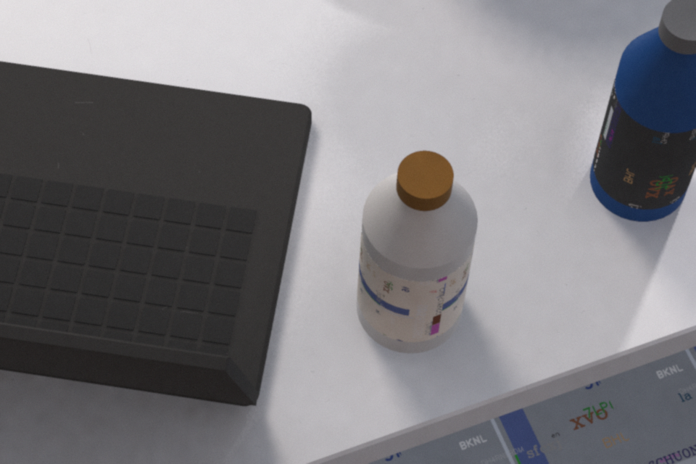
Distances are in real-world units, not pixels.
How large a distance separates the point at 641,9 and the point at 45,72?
1.292ft

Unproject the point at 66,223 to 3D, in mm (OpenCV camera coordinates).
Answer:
(-170, -5, 1100)

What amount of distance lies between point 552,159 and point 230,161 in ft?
0.665

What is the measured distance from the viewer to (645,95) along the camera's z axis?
102.4 centimetres

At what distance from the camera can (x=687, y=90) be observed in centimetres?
101.6

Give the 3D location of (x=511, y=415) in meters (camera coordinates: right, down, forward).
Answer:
(0.158, 0.177, 1.754)

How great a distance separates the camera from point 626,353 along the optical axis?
42.58 inches

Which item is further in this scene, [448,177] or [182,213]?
[182,213]

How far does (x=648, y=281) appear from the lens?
1105mm

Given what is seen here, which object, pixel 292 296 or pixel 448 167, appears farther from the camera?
pixel 292 296

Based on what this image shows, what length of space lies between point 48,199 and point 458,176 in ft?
0.832

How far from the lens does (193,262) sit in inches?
42.81

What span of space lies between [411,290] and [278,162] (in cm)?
16.0

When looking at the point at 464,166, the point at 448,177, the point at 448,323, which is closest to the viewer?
the point at 448,177

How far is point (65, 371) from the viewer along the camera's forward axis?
1009 mm

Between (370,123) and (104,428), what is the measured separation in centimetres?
26.3

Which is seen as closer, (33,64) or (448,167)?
(448,167)

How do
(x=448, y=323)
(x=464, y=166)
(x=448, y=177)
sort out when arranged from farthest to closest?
(x=464, y=166) > (x=448, y=323) > (x=448, y=177)

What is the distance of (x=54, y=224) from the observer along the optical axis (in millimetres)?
1098

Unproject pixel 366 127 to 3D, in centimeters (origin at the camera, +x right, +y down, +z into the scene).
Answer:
(1.2, -6.6, 115.5)

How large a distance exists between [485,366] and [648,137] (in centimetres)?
16.4

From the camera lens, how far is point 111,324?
106.5 cm

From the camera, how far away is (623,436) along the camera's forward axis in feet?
5.731
